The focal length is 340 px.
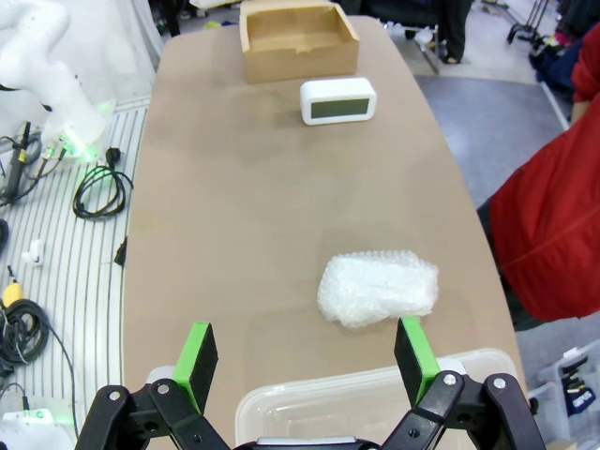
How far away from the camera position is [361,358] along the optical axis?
44.1 centimetres

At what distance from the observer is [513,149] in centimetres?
181.4

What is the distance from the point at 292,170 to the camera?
1.913ft

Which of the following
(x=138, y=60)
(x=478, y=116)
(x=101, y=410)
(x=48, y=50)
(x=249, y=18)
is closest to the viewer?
(x=101, y=410)

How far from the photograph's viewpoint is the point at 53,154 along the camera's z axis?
0.727 m

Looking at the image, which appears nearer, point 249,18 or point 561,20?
point 249,18

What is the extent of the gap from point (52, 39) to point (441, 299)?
911mm

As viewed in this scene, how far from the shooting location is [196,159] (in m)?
0.599

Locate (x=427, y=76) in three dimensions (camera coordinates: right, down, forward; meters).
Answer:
(0.874, -1.064, 2.080)

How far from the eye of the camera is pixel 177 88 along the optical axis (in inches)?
27.34

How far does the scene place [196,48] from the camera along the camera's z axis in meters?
0.771

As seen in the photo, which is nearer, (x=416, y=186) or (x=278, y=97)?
(x=416, y=186)

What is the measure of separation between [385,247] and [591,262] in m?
0.373

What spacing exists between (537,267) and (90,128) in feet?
3.606

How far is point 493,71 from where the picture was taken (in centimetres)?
217.6

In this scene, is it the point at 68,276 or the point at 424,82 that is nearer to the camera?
the point at 68,276

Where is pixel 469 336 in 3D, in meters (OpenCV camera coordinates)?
(0.249, 0.156, 0.449)

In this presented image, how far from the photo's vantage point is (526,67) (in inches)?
89.11

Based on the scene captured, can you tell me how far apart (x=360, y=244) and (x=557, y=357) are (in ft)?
4.791

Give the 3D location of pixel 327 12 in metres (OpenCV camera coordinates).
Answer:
(0.066, -0.540, 0.725)

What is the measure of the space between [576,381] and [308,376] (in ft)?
4.676

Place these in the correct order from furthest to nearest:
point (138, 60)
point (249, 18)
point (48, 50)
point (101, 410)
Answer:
point (138, 60)
point (249, 18)
point (48, 50)
point (101, 410)

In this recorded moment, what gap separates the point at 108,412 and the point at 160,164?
0.586m
